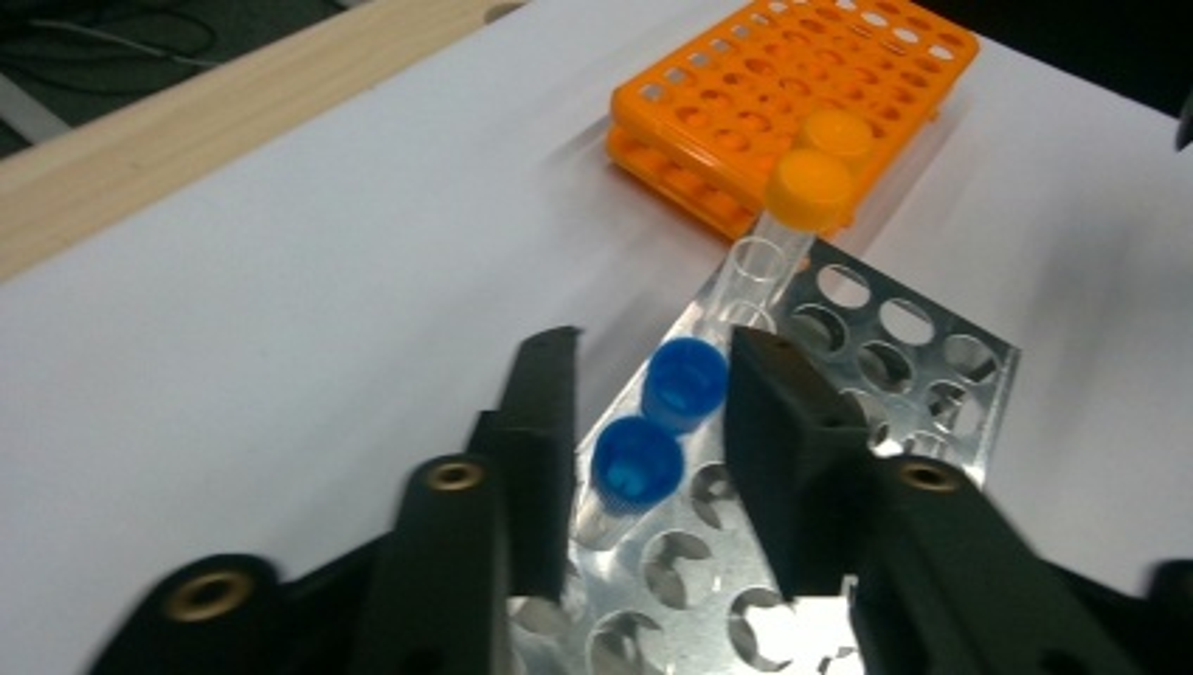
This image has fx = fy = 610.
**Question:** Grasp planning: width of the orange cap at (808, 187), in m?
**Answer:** 0.020

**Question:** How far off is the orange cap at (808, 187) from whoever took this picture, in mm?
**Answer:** 155

